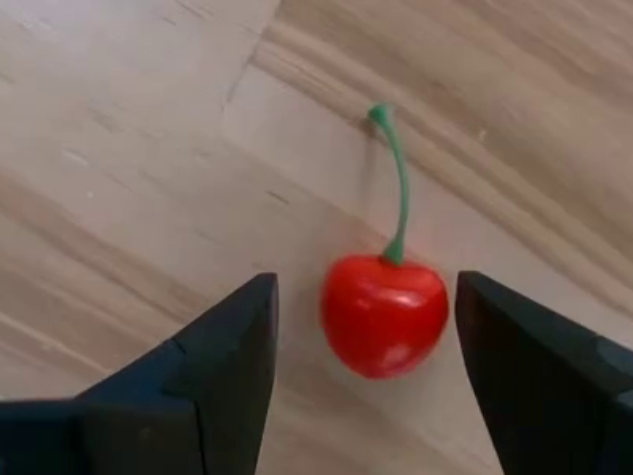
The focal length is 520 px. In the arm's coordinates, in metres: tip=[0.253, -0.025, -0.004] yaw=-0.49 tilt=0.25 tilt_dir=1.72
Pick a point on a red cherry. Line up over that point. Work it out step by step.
Red cherry: pixel (385, 312)
Where the gripper would land: (374, 295)
Error right in the picture ≈ 0.003 m
Error up in the picture ≈ -0.002 m
Picture right, in the arm's axes = (cos(yaw), sin(yaw)) = (cos(-0.49), sin(-0.49)) = (0.882, -0.471)
Picture up, in the arm's axes = (-sin(yaw), cos(yaw)) = (0.471, 0.882)
Move = error right · picture right + error up · picture up = 0.003 · (0.882, -0.471) + (-0.002) · (0.471, 0.882) = (0.002, -0.003) m
Target = tip + move = (0.253, -0.025) + (0.002, -0.003) = (0.255, -0.028) m
Distance to move = √(0.002² + (-0.003)²) = 0.004 m
Lined up before moving (within 0.02 m)? 0.004 < 0.02, so yes
